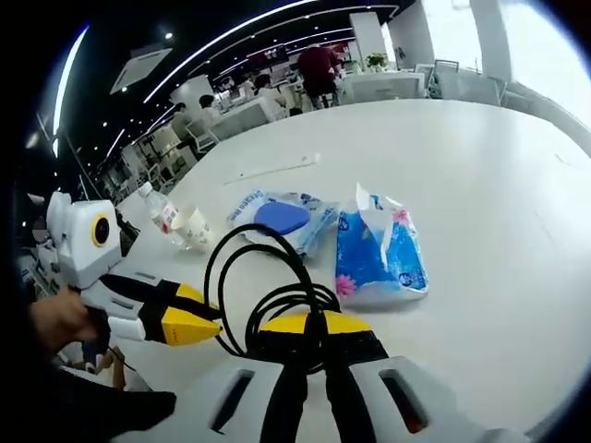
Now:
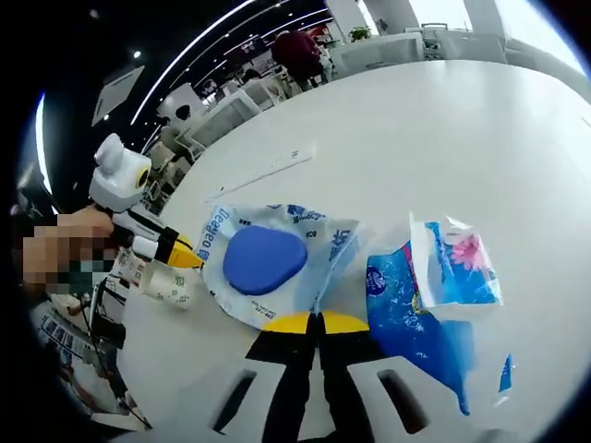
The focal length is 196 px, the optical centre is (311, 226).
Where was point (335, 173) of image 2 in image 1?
[330, 174]
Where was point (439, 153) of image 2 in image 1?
[402, 169]
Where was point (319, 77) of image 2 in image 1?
[330, 95]
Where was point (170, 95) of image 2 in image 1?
[186, 83]
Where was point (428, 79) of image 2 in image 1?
[418, 116]
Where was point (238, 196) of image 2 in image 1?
[255, 181]
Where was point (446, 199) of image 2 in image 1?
[398, 195]
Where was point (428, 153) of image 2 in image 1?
[395, 169]
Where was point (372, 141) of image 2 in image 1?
[359, 157]
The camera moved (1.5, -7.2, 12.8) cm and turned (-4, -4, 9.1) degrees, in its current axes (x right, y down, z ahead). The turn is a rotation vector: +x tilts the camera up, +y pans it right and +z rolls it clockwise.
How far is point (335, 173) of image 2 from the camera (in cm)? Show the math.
Same point in image 1: (330, 174)
Lens distortion: small
With the camera's turn undone = (330, 174) rotated by (4, 4, -9.1) degrees = (335, 155)
Shift in y = 155 - 173 = -18 px
Pixels from centre = 155 - 226 = -71 px
Depth = (focal length * move down - pixels from centre * move ahead) / shift = (196 * (-7.2) - (-71) * 12.8) / (-18) = (-1411.2 - (-908.8)) / (-18) = -502.4 / (-18) = 27.9 cm
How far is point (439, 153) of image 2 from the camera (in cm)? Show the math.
Same point in image 1: (402, 169)
Lens distortion: too large to triangulate
Depth: about 21.9 cm
